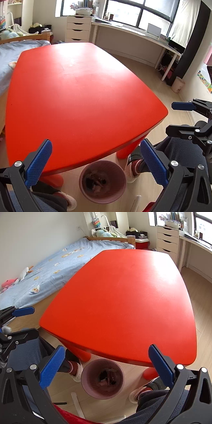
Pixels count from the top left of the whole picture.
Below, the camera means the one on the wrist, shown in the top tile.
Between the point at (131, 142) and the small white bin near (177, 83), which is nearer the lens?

point at (131, 142)

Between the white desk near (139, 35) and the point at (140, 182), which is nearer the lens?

point at (140, 182)

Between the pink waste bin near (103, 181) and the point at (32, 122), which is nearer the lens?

point at (32, 122)

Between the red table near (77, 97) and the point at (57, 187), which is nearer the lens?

red table near (77, 97)

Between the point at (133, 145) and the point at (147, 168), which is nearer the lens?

point at (147, 168)

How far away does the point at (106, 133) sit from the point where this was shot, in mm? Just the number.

252

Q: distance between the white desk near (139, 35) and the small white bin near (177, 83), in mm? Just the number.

963

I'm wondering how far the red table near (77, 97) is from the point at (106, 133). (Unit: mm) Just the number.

138

